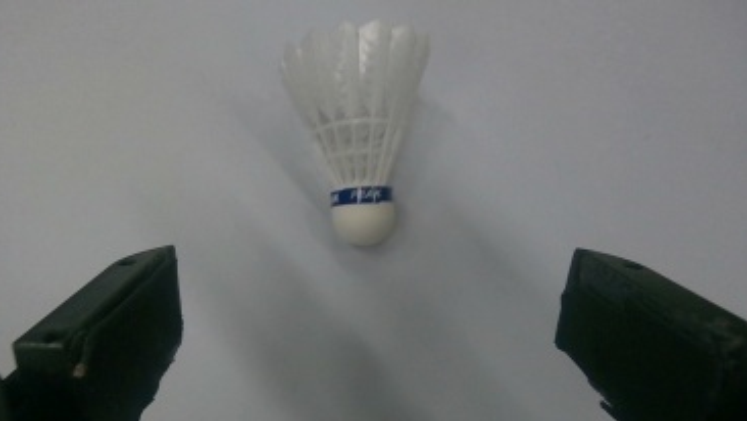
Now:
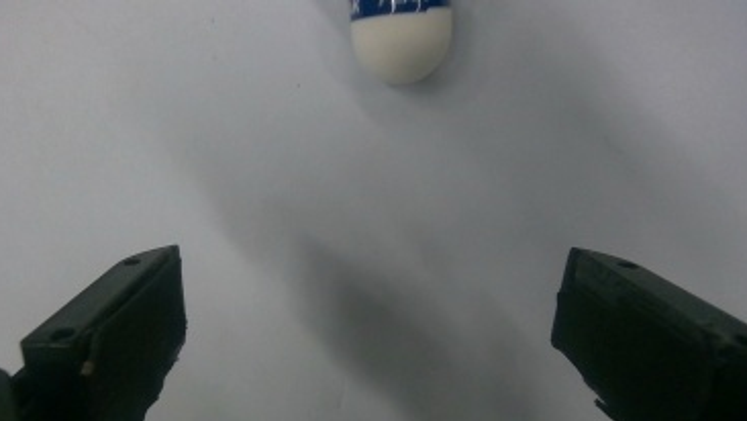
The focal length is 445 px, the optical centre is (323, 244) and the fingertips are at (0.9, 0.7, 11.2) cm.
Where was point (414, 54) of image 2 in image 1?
[372, 228]
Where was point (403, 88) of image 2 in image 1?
[365, 249]
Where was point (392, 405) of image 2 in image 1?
out of view
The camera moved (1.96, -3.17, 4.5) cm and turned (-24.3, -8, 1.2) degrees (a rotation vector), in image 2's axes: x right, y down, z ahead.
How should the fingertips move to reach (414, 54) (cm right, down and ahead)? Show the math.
Same point in image 1: (372, 228)
Lens distortion: small
With the camera's turn undone = (372, 228) rotated by (24.3, 8, -1.2) degrees = (444, 18)
Parallax in y = 18 - 54 = -36 px
Pixels from centre = 18 - 244 = -226 px
Depth = (focal length * move down - pixels from centre * move ahead) / parallax = (445 * (-3.17) - (-226) * 4.5) / (-36) = (-1410.65 - (-1017)) / (-36) = -393.65 / (-36) = 10.9 cm
Right of the camera = (x - centre x) * depth / focal length = (414 - 323) * 10.9 / 445 = 2.2 cm
Down from the camera = (y - centre y) * depth / focal length = (54 - 244) * 10.9 / 445 = -4.7 cm
From the fingertips = (right, down, depth) - fingertips = (2.2, -4.7, 10.9) - (0.9, 0.7, 11.2) = (1.3, -5.4, -0.3) cm
Between the fingers? no
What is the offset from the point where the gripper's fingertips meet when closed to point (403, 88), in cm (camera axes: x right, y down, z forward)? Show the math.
Same point in image 1: (365, 249)
Lens distortion: small
With the camera's turn undone = (365, 249) rotated by (24.3, 8, -1.2) degrees = (435, 45)
Parallax in y = 45 - 88 = -43 px
Pixels from centre = 45 - 244 = -199 px
Depth = (focal length * move down - pixels from centre * move ahead) / parallax = (445 * (-3.17) - (-199) * 4.5) / (-43) = (-1410.65 - (-895.5)) / (-43) = -515.15 / (-43) = 12.0 cm
Right of the camera = (x - centre x) * depth / focal length = (403 - 323) * 12.0 / 445 = 2.2 cm
Down from the camera = (y - centre y) * depth / focal length = (88 - 244) * 12.0 / 445 = -4.2 cm
From the fingertips = (right, down, depth) - fingertips = (2.2, -4.2, 12.0) - (0.9, 0.7, 11.2) = (1.3, -4.9, 0.8) cm
Between the fingers? no
